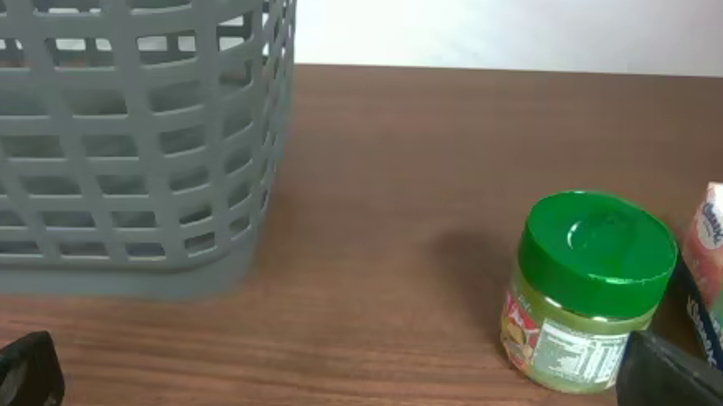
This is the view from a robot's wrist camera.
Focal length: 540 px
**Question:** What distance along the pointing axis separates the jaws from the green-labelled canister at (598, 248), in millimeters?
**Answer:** 128mm.

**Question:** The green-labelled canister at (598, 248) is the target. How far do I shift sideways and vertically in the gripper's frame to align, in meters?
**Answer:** 0.111m to the right; 0.061m down.

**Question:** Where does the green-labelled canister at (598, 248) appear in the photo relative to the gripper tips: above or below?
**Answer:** Above.

